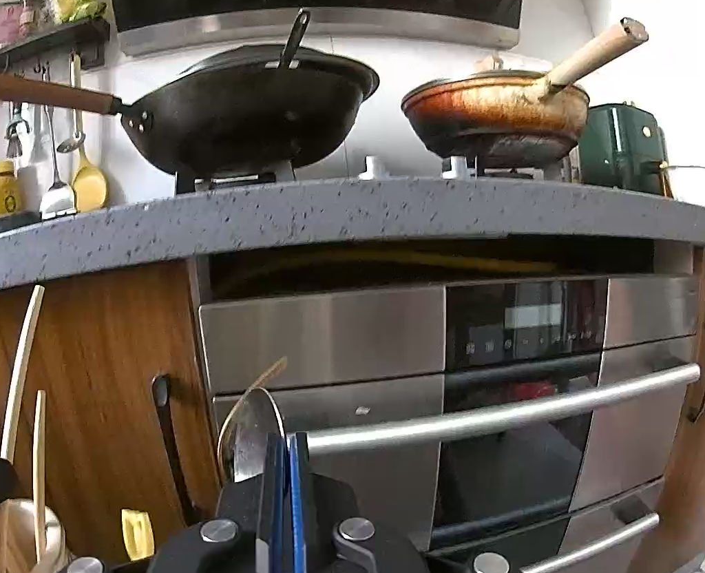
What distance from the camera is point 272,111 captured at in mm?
478

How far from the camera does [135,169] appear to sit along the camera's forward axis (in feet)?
2.62

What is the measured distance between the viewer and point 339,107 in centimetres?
53.4

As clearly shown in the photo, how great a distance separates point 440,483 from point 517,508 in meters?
0.12

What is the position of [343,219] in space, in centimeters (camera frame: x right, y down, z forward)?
(-0.6, -4.7, 29.7)

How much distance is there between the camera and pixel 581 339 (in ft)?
1.27

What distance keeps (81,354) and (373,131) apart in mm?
762

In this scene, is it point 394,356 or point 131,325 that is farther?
point 394,356

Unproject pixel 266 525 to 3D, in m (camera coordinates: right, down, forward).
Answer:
(-0.016, 0.049, 0.076)

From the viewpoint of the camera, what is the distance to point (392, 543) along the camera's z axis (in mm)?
71

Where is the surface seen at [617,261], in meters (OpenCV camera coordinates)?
(0.322, -0.041, 0.440)

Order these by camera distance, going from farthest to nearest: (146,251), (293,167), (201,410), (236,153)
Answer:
(293,167) → (236,153) → (201,410) → (146,251)

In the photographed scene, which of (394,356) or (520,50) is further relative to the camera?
(520,50)

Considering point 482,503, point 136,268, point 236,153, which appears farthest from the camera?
point 236,153

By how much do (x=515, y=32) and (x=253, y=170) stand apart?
2.527 ft

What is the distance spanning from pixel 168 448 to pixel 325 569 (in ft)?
0.94

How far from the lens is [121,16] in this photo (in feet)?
2.16

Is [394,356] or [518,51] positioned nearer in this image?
[394,356]

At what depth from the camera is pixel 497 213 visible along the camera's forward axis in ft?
1.04

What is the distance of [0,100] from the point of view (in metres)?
0.31

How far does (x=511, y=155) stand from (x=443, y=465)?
454 mm

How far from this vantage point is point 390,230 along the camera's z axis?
0.999 feet

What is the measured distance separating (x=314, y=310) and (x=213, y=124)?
0.944 ft
